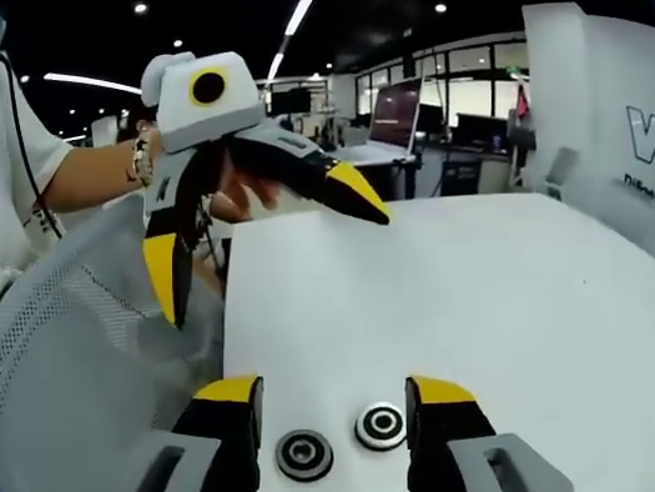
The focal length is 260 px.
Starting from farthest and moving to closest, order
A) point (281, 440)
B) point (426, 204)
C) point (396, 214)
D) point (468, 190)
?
point (468, 190)
point (426, 204)
point (396, 214)
point (281, 440)

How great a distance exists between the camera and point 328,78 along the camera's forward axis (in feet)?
15.331

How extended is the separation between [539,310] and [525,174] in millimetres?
2118

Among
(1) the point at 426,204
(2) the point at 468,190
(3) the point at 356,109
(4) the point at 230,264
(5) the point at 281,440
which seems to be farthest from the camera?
(3) the point at 356,109

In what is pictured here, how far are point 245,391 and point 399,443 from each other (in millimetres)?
144

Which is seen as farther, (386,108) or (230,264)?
(386,108)

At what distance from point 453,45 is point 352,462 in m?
4.258

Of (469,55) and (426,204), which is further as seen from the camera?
(469,55)

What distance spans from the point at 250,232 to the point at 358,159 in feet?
1.158

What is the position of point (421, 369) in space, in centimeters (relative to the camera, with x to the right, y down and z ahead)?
(9.1, 12.0, 22.6)

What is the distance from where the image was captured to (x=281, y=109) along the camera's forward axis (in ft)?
10.132

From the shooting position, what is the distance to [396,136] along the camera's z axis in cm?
69.8

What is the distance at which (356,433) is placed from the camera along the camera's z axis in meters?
0.172

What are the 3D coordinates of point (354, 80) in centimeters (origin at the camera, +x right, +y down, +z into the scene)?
(54.8, -345.3, 471.0)

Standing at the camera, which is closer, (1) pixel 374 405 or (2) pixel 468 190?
(1) pixel 374 405

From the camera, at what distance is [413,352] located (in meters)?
0.246

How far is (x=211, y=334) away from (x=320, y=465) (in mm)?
213

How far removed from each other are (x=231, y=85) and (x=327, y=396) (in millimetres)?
261

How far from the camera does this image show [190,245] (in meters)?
0.146

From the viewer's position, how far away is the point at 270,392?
0.213 m

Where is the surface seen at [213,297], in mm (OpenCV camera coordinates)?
(-160, 73, 343)

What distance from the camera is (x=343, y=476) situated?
0.458 ft

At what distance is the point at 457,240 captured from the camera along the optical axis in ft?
1.518
